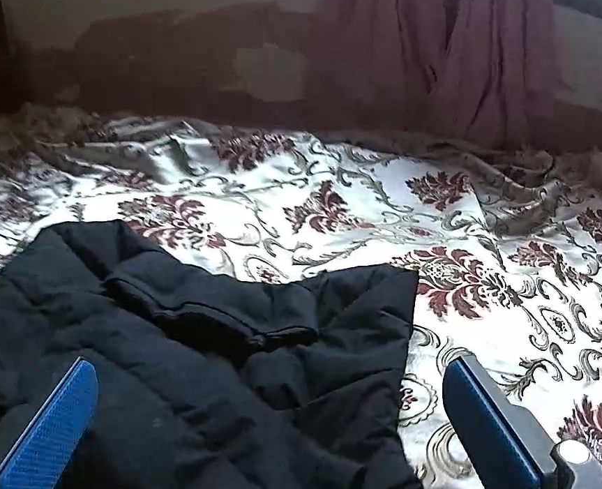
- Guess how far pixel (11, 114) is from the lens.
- 47.7 inches
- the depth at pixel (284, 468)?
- 12.5 inches
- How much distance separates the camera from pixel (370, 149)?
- 40.3 inches
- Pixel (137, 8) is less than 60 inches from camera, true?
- yes
